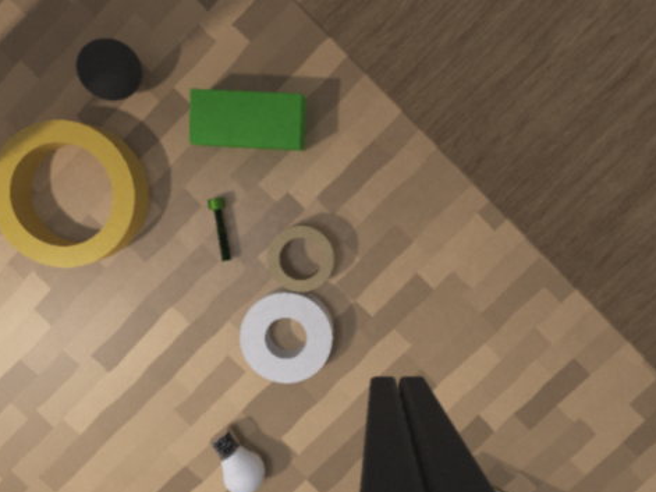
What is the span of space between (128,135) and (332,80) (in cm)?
16.1

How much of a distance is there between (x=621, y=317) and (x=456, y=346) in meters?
0.806

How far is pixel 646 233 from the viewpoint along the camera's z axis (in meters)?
0.980

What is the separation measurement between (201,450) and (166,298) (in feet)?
0.417

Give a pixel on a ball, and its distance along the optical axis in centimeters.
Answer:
(109,68), 33.5 centimeters

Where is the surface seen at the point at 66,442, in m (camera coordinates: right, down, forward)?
(-0.211, 0.158, 0.418)

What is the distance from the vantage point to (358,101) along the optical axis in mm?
367

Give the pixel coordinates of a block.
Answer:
(247,119)

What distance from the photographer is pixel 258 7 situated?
1.189ft

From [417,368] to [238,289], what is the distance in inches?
6.06

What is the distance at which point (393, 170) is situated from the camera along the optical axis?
0.372 metres

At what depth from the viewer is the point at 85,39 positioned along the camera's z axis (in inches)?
14.71

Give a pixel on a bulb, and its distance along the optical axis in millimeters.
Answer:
(237, 464), 383 millimeters

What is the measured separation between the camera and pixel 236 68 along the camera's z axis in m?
0.369

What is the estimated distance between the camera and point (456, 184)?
370 mm

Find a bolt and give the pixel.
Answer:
[219,219]

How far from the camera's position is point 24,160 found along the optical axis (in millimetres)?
369

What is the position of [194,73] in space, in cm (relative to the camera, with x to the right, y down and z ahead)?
(-10.1, -13.1, 37.2)
